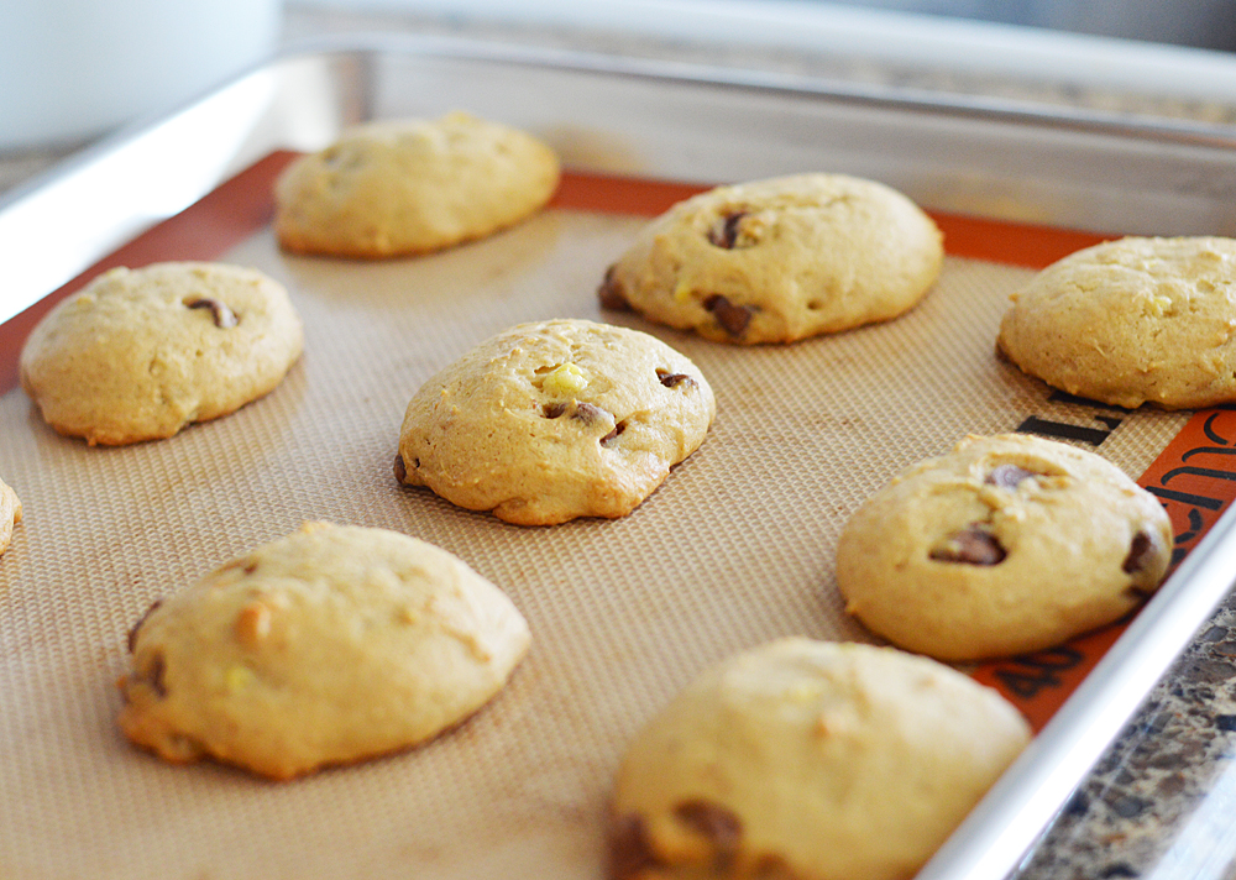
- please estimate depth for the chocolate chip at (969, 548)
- 29.7 cm
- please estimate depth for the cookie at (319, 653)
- 28.2 cm
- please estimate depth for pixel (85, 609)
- 31.5 cm
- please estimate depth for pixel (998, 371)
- 37.4 cm
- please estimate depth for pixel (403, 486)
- 34.8 cm
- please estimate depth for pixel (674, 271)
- 39.3 cm
